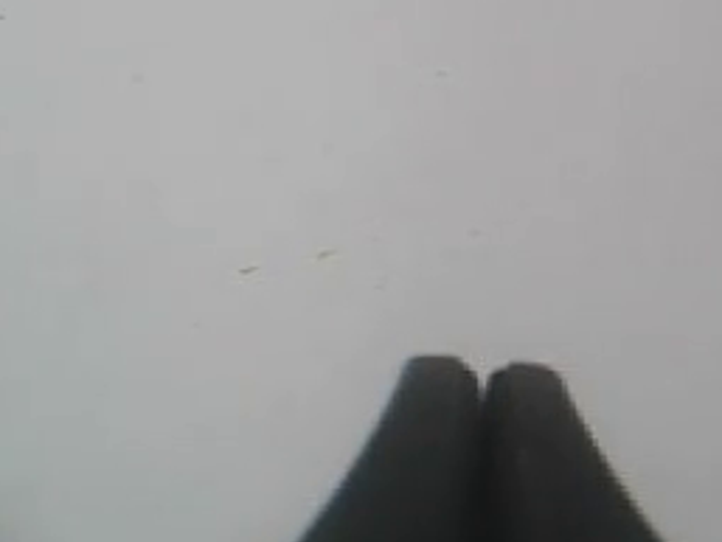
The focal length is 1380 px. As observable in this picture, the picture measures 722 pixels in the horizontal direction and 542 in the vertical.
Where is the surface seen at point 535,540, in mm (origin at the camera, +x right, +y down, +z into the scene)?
(11, 17, 93)

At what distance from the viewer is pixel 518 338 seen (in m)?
0.35

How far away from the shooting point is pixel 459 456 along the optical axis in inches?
3.93

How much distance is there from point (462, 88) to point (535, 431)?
12.99 inches

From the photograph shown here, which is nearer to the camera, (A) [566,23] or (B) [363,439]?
(B) [363,439]

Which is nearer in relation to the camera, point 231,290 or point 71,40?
point 231,290

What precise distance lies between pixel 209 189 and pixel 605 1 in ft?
0.49

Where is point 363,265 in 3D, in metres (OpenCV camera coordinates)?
(0.001, -0.002, 0.378)

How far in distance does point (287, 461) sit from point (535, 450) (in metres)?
0.23

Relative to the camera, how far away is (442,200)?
1.286ft

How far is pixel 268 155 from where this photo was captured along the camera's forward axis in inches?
16.38

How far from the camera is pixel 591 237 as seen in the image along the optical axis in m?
0.37

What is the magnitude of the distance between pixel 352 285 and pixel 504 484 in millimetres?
273

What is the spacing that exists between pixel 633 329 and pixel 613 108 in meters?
0.09

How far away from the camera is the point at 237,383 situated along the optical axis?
0.35 meters

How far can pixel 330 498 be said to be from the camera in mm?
323

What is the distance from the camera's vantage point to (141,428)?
1.137 feet

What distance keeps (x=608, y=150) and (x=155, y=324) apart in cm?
13.7

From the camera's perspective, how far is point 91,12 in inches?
19.13

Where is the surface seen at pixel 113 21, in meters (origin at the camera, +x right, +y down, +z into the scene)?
(-0.085, -0.086, 0.481)
